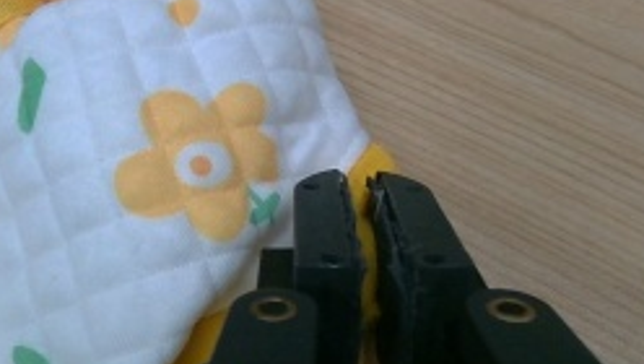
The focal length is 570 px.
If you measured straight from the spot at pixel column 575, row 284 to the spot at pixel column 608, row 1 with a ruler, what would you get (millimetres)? 79 millimetres
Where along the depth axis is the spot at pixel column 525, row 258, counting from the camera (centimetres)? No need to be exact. 11 centimetres
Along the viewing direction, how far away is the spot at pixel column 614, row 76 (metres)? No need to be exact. 0.13 metres
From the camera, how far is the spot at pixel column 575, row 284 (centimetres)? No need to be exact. 11 centimetres
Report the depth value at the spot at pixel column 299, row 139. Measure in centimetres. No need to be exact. 9 centimetres
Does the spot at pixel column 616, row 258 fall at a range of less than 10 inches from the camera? Yes
